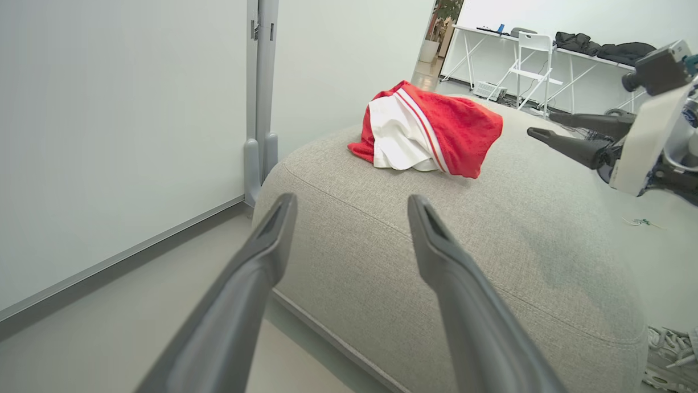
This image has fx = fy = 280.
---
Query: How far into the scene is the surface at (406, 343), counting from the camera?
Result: 356 mm
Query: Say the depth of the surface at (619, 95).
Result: 2631 mm
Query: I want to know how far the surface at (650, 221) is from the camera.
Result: 1343 mm
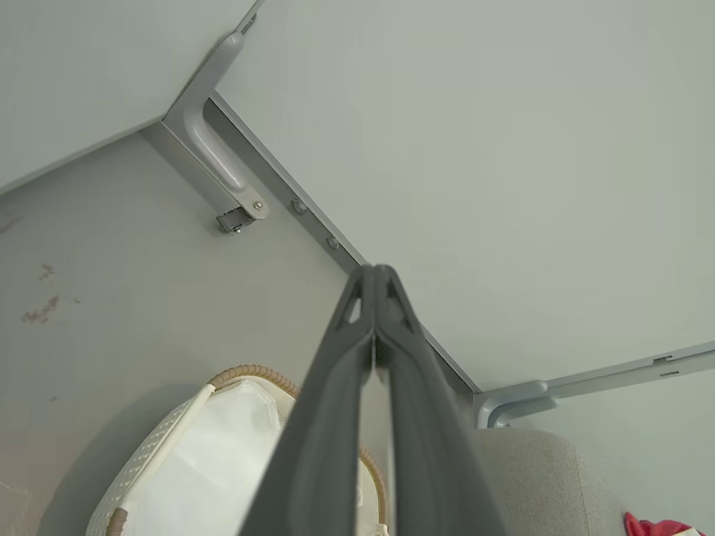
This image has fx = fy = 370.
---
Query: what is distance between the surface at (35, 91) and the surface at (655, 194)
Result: 750 mm
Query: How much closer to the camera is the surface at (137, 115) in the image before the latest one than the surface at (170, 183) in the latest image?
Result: 139 mm
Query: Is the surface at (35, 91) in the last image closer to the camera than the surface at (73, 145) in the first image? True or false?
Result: true
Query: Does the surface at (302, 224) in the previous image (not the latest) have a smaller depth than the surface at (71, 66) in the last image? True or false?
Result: false
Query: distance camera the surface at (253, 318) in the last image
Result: 603 mm
